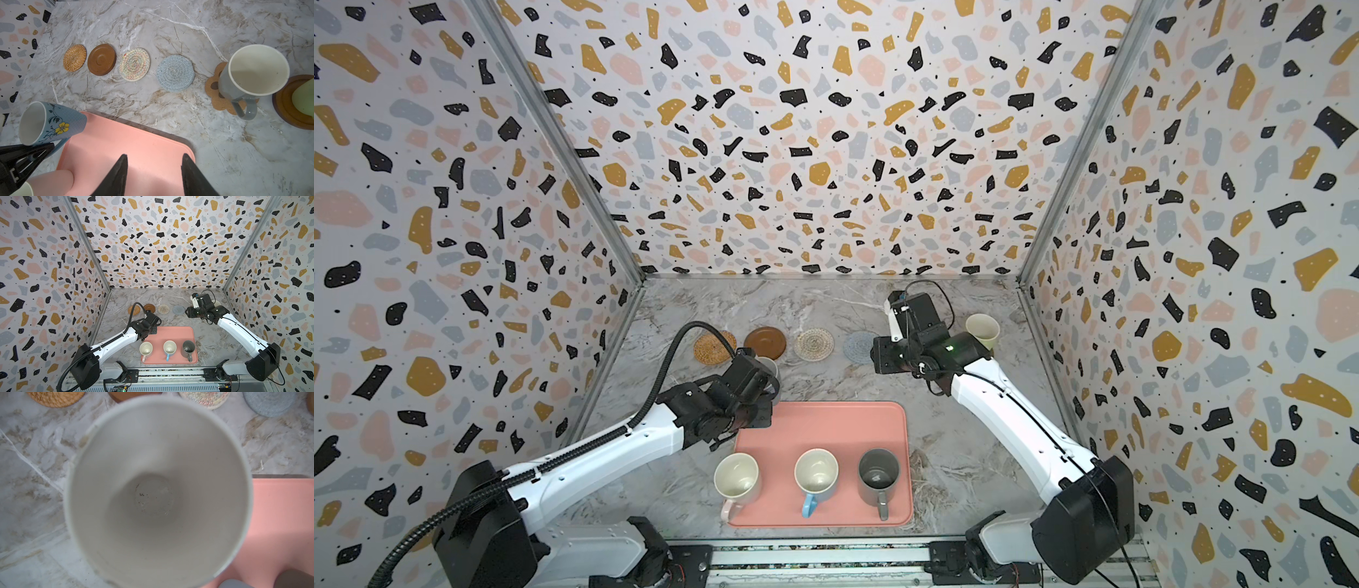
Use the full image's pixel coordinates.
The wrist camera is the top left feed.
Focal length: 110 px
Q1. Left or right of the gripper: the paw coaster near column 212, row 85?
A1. right

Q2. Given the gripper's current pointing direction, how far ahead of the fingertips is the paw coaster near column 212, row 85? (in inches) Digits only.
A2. 8.0

